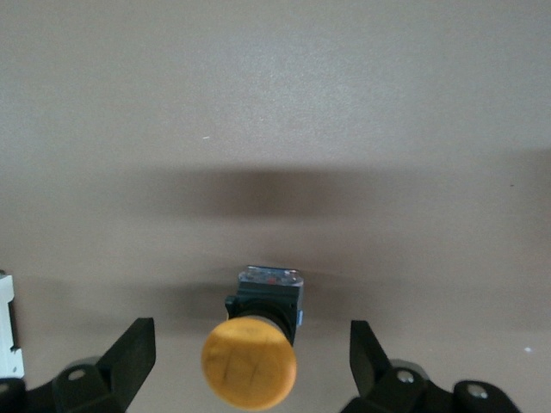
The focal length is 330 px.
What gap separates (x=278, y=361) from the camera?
0.128m

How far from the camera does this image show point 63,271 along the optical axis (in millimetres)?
209

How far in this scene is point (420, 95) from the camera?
18.3 centimetres

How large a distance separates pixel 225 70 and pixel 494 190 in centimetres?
16.8

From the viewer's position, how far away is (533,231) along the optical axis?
7.65 inches

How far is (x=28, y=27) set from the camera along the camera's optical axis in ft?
0.603

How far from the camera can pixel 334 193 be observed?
195mm

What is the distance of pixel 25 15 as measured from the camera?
0.599 ft

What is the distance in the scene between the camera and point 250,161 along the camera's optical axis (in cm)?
19.3

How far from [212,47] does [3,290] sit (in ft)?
0.642

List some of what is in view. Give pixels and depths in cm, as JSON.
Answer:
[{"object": "yellow button", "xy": [249, 361], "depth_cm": 12.8}]

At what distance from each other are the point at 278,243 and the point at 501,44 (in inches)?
6.45

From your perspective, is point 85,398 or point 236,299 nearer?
point 85,398

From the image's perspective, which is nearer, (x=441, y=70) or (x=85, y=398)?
(x=85, y=398)

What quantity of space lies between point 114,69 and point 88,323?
0.160 m

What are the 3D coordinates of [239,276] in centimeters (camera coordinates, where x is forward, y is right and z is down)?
(19.3, -2.2, 4.0)

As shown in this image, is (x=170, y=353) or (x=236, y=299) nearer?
(x=236, y=299)

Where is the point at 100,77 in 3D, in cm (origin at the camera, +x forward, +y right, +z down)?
(18.7, -10.1, -7.4)
